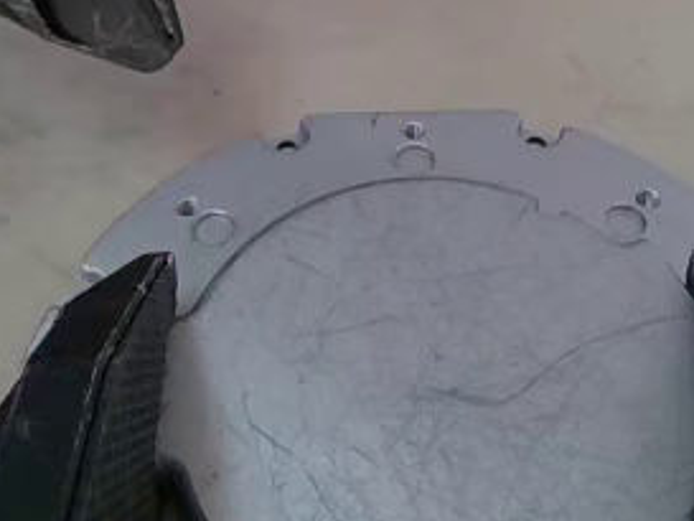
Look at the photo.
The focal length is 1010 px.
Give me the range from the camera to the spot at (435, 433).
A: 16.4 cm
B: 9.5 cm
B: 9.5 cm
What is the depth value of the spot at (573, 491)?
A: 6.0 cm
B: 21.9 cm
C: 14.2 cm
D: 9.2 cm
D: 9.2 cm
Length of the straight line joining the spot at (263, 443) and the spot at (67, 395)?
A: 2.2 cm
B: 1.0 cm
A: 2.2 cm
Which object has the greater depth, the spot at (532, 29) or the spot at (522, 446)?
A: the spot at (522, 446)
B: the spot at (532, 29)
B: the spot at (532, 29)
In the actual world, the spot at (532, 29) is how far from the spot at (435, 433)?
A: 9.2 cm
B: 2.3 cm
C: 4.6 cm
A: 9.2 cm
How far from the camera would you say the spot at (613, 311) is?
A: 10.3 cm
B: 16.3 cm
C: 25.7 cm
A: 10.3 cm
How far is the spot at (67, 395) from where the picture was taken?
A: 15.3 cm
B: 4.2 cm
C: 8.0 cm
C: 8.0 cm
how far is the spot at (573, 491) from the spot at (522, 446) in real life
0.6 cm
